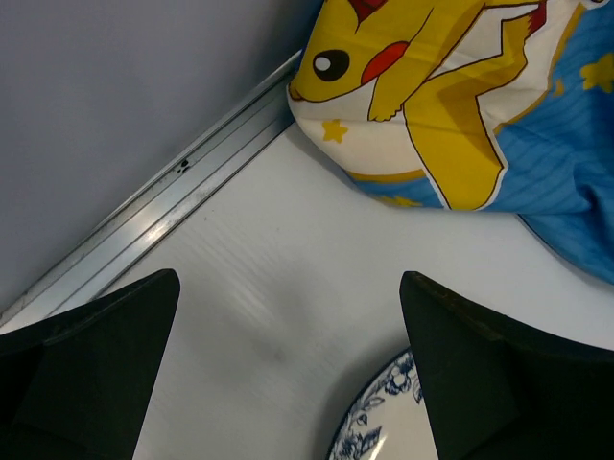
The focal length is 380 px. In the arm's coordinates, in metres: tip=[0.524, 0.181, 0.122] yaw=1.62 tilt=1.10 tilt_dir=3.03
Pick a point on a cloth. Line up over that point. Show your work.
Cloth: pixel (448, 104)
Where the gripper would land: (250, 289)
Error right in the image: about 0.112 m
Error up in the image: about 0.116 m
Image right, in the arm's axes = (cos(yaw), sin(yaw)) = (cos(1.62), sin(1.62)) = (-0.049, 0.999)
Image up, in the arm's axes = (-sin(yaw), cos(yaw)) = (-0.999, -0.049)
Move = error right * image right + error up * image up = 0.112 * (-0.049, 0.999) + 0.116 * (-0.999, -0.049) = (-0.121, 0.106) m
Target = tip + move = (0.524, 0.181) + (-0.121, 0.106) = (0.403, 0.287) m
Distance to move = sqrt((-0.121)^2 + 0.106^2) = 0.161 m
Lined up to begin with (within 0.02 m)? 0.161 >= 0.02, so no
